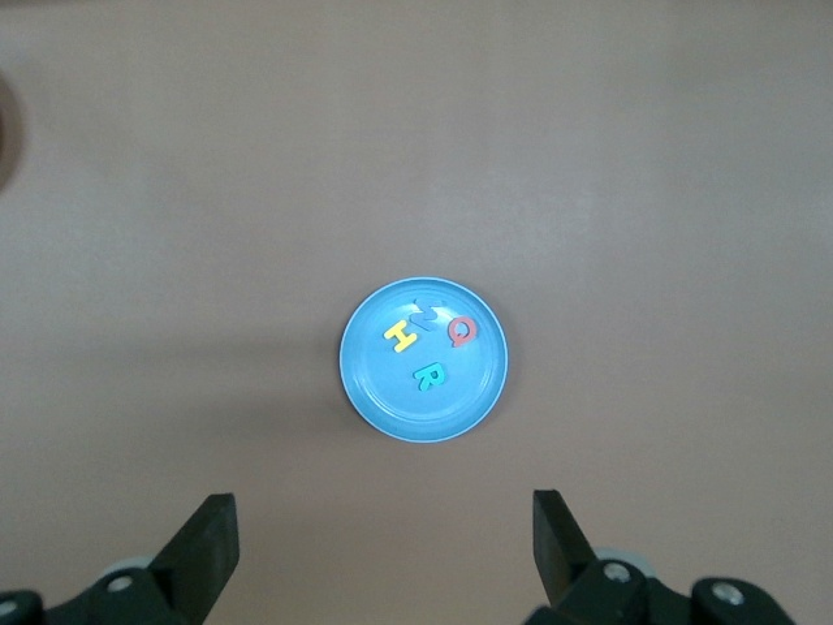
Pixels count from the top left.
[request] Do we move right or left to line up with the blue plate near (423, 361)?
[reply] Right
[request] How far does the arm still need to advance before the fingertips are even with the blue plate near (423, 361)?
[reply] About 44.6 cm
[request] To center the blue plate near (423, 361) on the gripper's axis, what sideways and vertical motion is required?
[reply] 2.0 cm right; 4.9 cm down
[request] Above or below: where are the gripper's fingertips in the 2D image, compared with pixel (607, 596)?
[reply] Above
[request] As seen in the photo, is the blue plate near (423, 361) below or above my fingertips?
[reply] Above
